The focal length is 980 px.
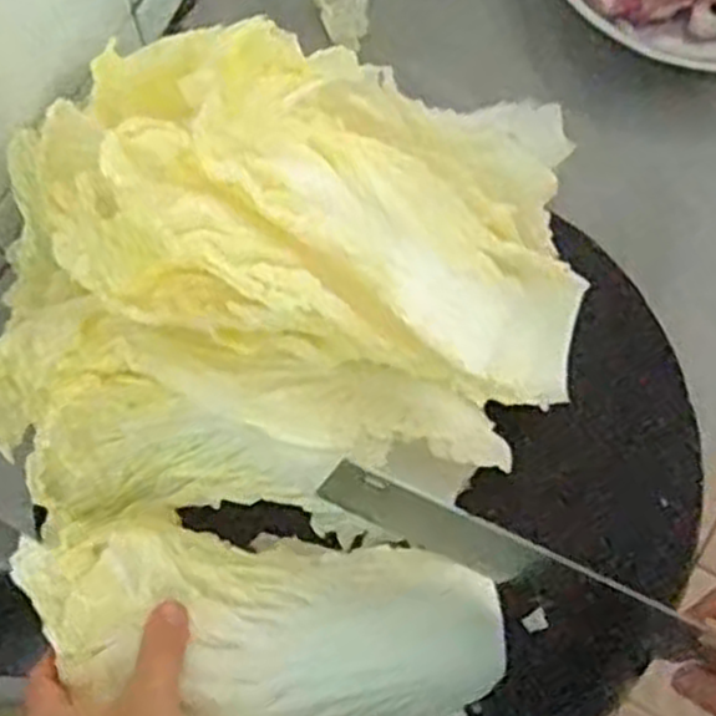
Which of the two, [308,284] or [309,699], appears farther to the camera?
[309,699]

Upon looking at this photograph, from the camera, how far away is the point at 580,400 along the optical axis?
1.645 ft

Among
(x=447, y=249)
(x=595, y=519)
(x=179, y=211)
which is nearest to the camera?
(x=179, y=211)

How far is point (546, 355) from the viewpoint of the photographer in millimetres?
458

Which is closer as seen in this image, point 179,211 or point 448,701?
point 179,211

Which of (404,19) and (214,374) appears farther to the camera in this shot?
(404,19)

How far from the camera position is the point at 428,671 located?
17.80 inches

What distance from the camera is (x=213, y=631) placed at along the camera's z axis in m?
0.429

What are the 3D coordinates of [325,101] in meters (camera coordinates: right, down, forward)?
(-0.014, -0.099, 0.407)

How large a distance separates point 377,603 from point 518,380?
0.400ft

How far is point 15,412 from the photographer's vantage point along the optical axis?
0.457 m

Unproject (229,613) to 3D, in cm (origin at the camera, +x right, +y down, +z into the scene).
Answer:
(-5.9, 11.7, 43.4)

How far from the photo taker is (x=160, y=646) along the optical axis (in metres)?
0.405

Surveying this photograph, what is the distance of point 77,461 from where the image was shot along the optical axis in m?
0.455

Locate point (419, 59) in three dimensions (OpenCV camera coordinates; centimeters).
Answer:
(3.5, -17.6, 62.5)

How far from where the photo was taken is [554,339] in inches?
18.10

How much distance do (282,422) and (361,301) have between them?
2.42 inches

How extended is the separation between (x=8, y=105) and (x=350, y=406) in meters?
0.239

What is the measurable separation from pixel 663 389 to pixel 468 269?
0.474 ft

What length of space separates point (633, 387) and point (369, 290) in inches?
6.98

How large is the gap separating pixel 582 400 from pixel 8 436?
0.923ft

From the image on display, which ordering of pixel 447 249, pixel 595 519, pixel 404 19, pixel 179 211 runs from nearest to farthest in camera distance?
pixel 179 211, pixel 447 249, pixel 595 519, pixel 404 19

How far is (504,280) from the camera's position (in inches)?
17.36
